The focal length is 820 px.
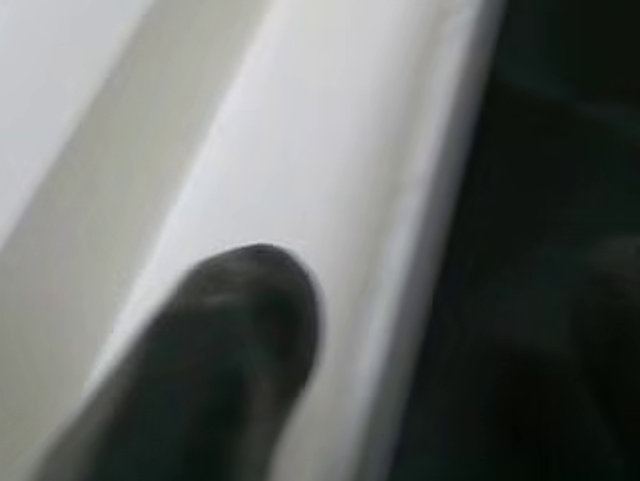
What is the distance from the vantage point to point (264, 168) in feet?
0.49

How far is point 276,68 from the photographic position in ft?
0.55

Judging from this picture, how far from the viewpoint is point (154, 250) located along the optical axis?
143 millimetres

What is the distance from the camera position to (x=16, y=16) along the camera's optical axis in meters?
0.19

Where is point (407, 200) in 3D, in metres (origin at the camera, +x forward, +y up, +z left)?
(0.133, 0.007, -0.015)

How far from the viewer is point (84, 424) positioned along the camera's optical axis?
6.9cm

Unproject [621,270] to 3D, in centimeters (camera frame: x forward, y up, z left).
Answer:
(8.8, -0.3, -3.4)

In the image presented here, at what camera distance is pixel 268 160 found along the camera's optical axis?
0.495ft

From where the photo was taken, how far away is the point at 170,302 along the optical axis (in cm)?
8.6

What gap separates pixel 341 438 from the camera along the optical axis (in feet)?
0.33

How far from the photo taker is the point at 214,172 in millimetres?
152
